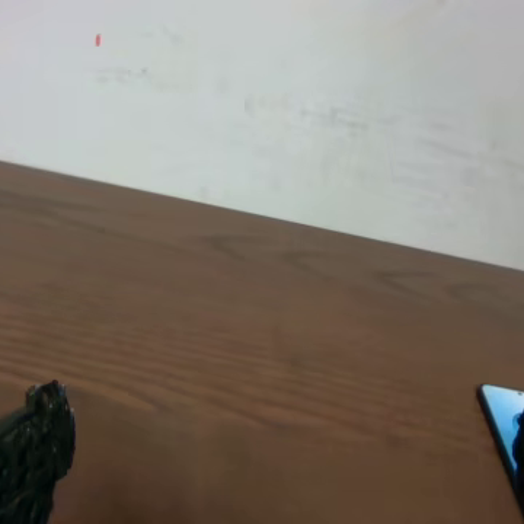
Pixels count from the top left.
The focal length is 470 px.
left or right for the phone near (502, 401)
right
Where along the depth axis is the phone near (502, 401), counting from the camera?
15.4 in
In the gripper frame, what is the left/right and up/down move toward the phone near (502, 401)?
right 6.8 in / down 8.0 in
